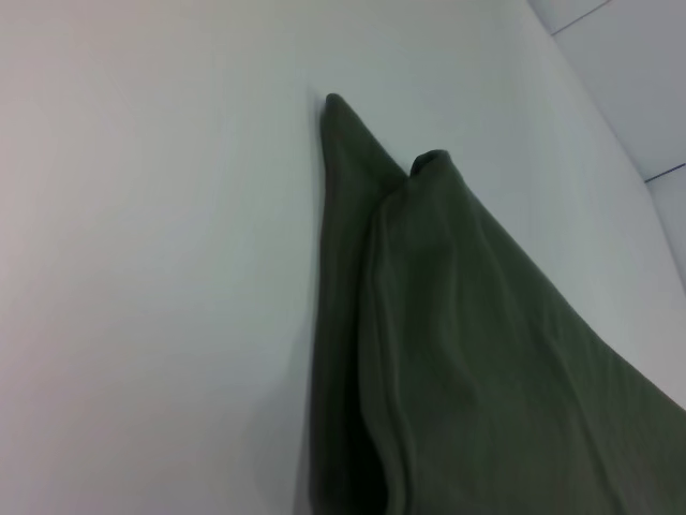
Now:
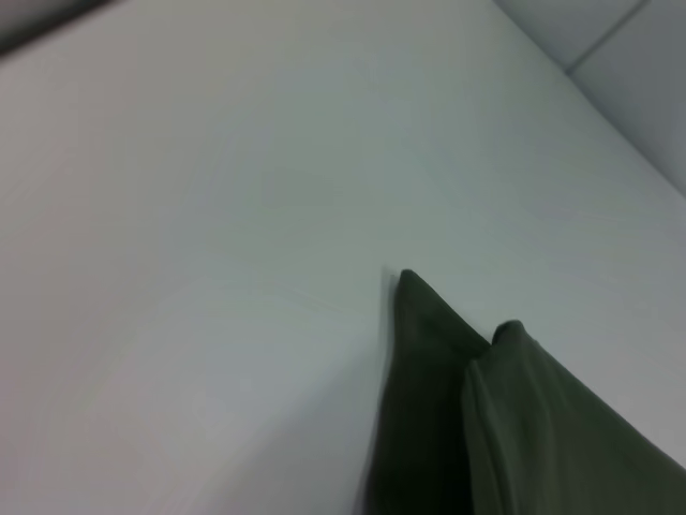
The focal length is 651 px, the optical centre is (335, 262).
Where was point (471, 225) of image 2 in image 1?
out of view
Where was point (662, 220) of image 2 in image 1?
out of view
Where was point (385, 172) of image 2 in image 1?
out of view
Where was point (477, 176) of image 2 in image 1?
out of view
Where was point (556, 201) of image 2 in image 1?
out of view
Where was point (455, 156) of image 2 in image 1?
out of view
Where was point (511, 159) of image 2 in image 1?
out of view
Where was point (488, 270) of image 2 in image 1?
out of view
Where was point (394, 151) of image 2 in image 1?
out of view
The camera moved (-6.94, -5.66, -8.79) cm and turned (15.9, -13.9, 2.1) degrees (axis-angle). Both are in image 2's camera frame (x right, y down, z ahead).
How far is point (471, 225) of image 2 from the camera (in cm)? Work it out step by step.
Same point in image 1: out of view, so can't triangulate
Estimated depth ≈ 44.2 cm
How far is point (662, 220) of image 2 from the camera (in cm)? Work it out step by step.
Same point in image 1: out of view, so can't triangulate
Estimated depth ≈ 81.6 cm
